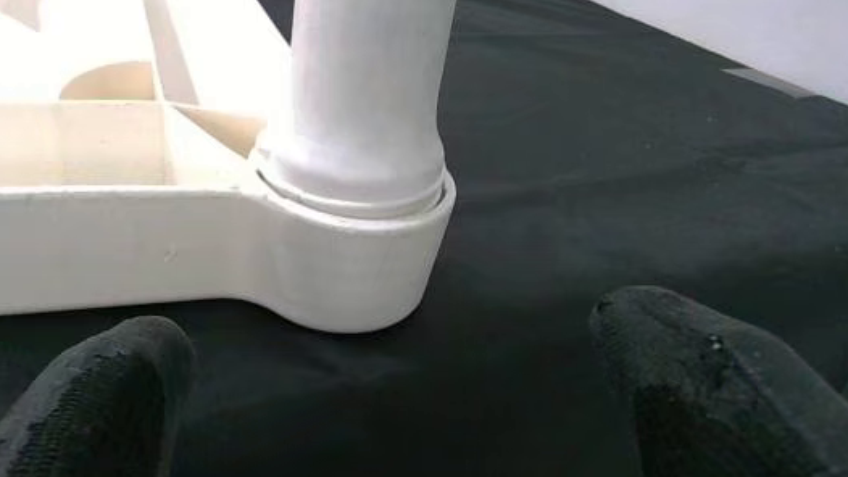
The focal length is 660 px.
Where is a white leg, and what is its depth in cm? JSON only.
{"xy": [353, 150], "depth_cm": 17.0}
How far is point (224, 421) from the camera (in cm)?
17.1
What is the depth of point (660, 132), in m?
0.394
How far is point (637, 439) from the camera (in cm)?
8.9
